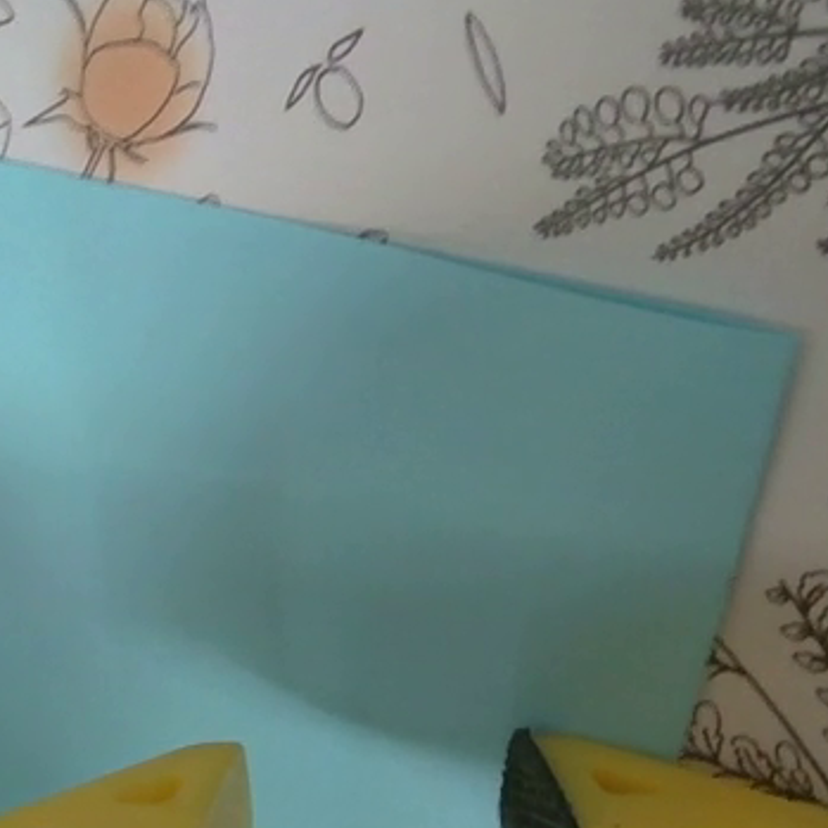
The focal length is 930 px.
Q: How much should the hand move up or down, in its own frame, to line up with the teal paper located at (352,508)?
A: 0.9 in up
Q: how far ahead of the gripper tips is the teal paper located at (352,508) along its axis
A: 0.5 in
